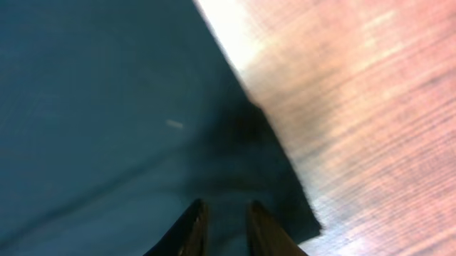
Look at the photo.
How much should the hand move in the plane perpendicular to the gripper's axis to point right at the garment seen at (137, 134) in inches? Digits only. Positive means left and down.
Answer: (2.3, -0.1)
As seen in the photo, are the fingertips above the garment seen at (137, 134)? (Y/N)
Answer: N
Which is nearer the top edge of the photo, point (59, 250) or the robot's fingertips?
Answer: the robot's fingertips
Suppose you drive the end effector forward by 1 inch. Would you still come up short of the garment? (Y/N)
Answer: Y
